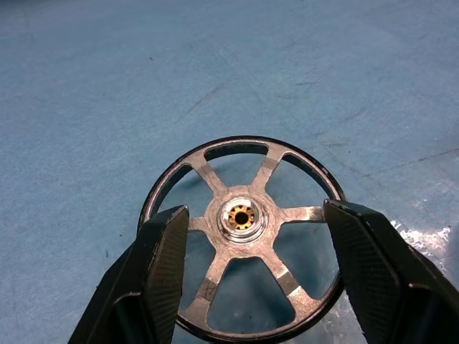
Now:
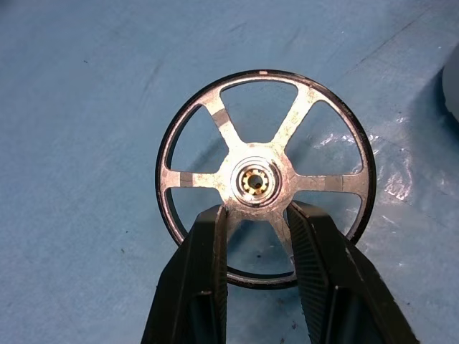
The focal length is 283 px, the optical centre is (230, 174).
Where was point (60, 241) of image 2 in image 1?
[46, 216]
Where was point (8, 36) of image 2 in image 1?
[92, 13]
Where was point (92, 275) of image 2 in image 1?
[62, 266]
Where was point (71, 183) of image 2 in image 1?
[85, 162]
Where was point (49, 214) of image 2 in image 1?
[48, 184]
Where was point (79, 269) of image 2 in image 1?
[51, 254]
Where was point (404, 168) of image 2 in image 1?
hidden
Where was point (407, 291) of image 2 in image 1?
out of view
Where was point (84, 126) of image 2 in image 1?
[124, 114]
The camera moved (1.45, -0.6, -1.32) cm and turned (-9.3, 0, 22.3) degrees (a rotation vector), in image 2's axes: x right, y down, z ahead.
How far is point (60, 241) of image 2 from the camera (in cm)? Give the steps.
Same point in image 1: (46, 216)
Lens distortion: small
With the camera's turn undone = (46, 216) rotated by (9.3, 0, -22.3) degrees = (72, 235)
Parallax in x = 72 - 60 = 12 px
Pixels from centre = 72 - 230 = -158 px
Depth = (focal length * move right - pixels from centre * move ahead) / parallax = (283 * 1.45 - (-158) * (-1.32)) / 12 = (410.35 - 208.56) / 12 = 201.79 / 12 = 16.8 cm
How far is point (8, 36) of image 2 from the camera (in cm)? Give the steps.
Same point in image 1: (92, 13)
Lens distortion: too large to triangulate
Estimated depth: about 24.9 cm
